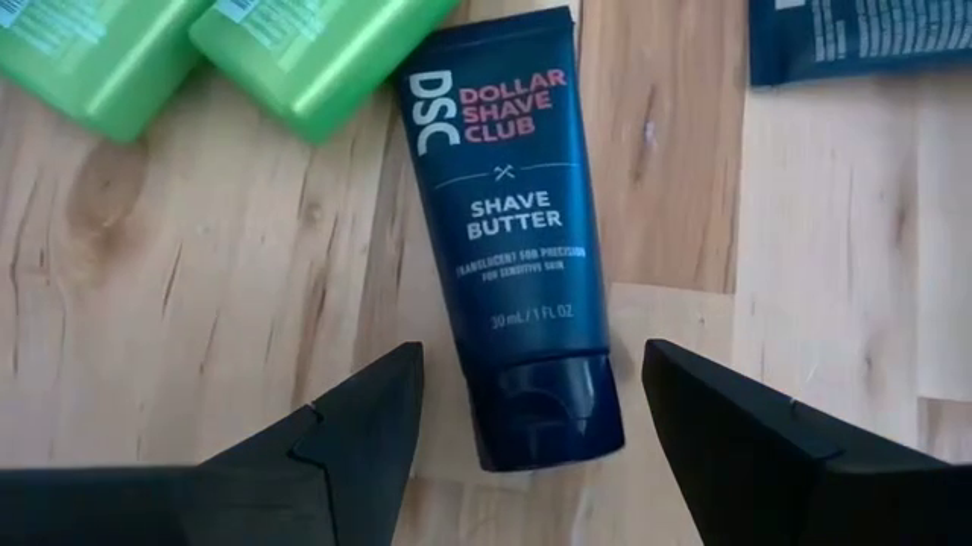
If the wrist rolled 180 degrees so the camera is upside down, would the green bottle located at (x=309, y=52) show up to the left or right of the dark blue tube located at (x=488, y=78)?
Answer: right
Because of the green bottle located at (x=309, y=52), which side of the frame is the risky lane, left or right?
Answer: left
